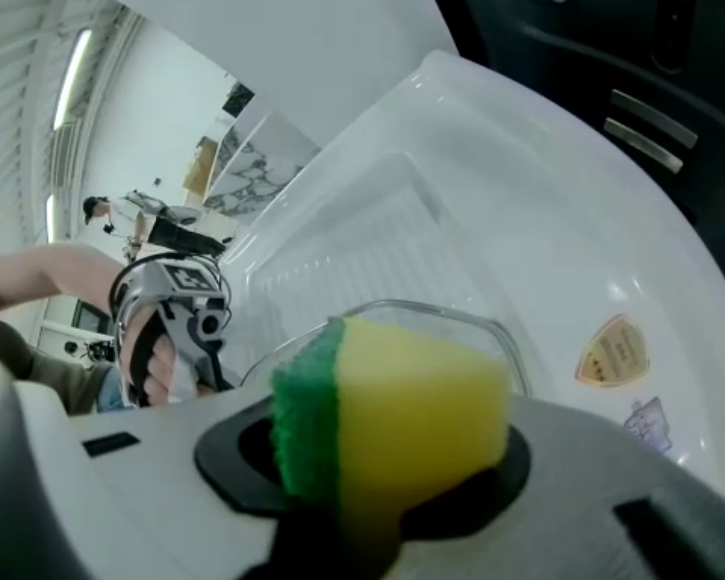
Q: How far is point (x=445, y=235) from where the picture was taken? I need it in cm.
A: Maybe 22.4 centimetres.
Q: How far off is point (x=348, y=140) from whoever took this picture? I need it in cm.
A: I'd say 24.0 centimetres.
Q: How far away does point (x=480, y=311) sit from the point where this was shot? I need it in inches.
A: The camera is 7.8 inches from point (x=480, y=311).
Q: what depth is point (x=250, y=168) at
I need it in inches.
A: I'd say 21.6 inches.
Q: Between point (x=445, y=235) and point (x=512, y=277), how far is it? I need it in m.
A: Somewhere around 0.101 metres.
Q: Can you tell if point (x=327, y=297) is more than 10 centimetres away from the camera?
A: yes
